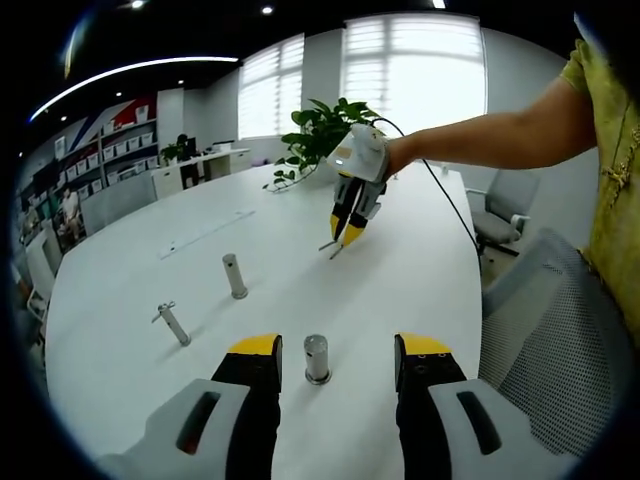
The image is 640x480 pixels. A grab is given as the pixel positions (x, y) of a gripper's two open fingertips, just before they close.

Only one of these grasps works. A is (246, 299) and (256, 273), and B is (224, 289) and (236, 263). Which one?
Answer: B

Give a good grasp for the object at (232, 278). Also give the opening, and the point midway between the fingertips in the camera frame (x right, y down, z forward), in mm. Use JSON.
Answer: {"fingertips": [[221, 274], [246, 277]], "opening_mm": 41, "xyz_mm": [-138, 45, 264]}

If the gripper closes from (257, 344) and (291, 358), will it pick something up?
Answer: No

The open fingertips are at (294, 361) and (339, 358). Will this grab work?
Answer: Yes

